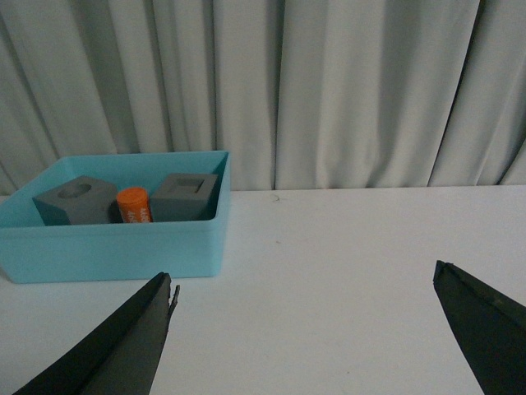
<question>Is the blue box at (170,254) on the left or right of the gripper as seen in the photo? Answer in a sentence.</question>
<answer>That's left.</answer>
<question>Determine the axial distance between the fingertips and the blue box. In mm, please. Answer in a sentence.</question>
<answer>The blue box is 276 millimeters ahead.</answer>
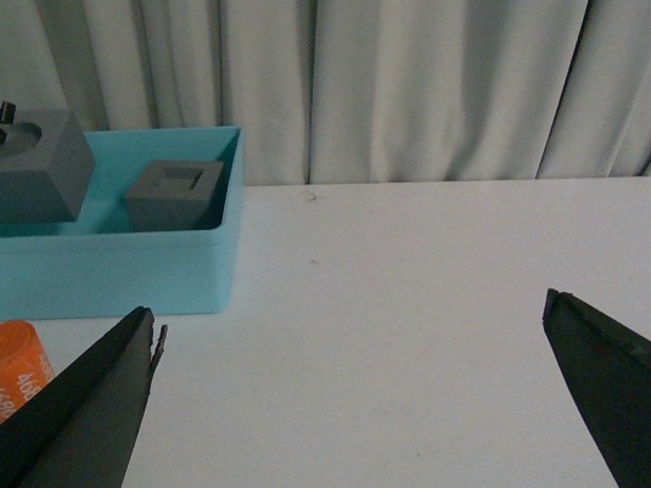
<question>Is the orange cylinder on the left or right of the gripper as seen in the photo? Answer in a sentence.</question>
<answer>That's left.</answer>
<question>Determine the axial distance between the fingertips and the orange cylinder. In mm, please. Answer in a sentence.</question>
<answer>The orange cylinder is 153 millimeters ahead.</answer>
